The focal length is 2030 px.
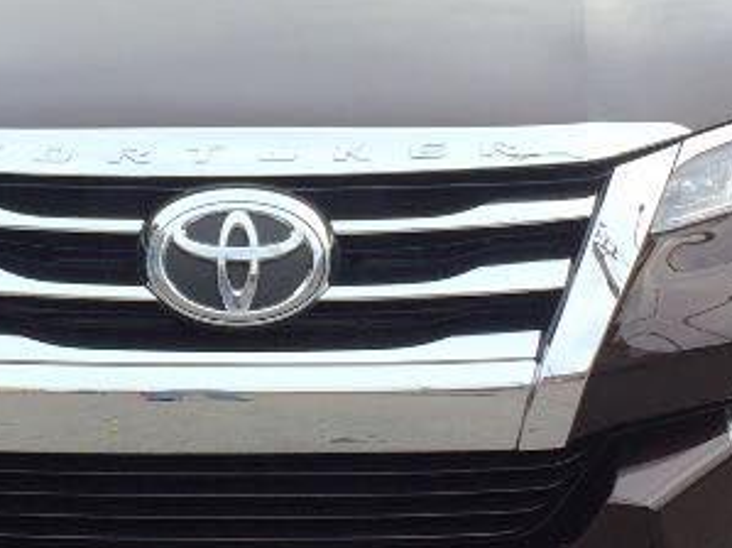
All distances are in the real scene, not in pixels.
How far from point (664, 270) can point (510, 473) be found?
1.01ft

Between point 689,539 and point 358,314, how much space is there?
18.9 inches

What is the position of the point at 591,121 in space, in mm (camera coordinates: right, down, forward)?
(275, -188, 2503)

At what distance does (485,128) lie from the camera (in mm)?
2458

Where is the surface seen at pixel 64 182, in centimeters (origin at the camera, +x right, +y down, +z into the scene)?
(-35, -11, 236)

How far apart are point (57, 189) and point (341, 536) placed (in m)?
0.53

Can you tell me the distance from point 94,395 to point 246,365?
7.0 inches

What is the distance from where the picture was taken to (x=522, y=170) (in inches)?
95.8

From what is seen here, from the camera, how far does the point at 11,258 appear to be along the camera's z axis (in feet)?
7.77

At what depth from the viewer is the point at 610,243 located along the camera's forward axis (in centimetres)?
245

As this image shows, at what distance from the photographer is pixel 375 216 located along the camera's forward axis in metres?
2.41

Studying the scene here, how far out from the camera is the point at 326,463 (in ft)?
7.77

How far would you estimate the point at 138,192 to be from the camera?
2374 mm

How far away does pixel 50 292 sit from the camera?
2353mm

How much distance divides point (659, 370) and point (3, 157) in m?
0.81

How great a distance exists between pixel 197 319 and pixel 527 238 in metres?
0.41

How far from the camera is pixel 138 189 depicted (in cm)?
237

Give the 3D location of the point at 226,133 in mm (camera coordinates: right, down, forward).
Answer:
(-166, -167, 2403)
